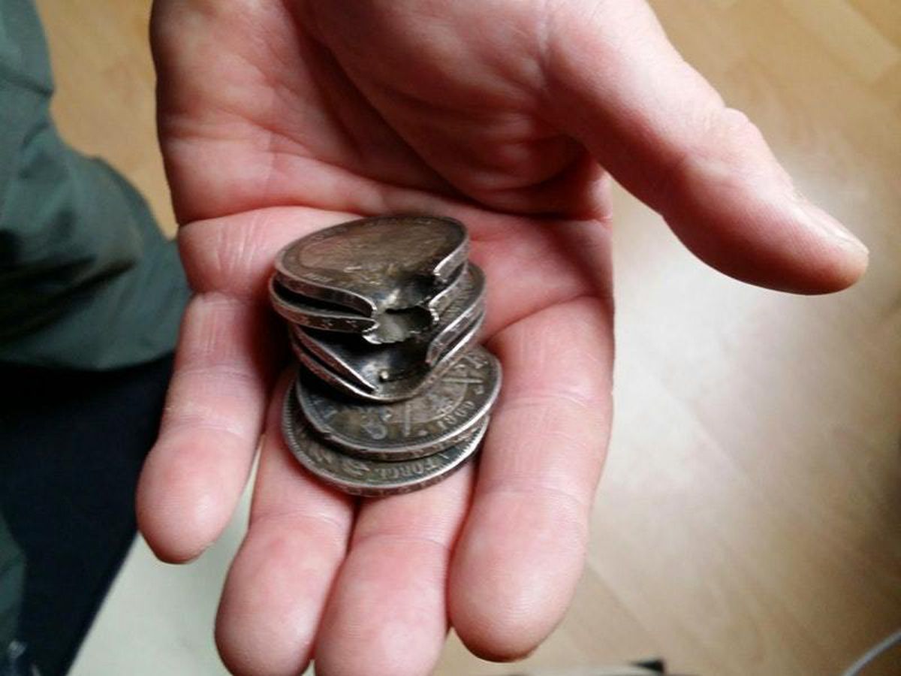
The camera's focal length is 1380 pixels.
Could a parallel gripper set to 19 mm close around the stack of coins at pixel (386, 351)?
no
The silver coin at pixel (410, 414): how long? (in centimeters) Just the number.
3.0
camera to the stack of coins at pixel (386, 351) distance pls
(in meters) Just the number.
0.224
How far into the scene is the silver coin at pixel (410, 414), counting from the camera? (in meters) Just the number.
0.224
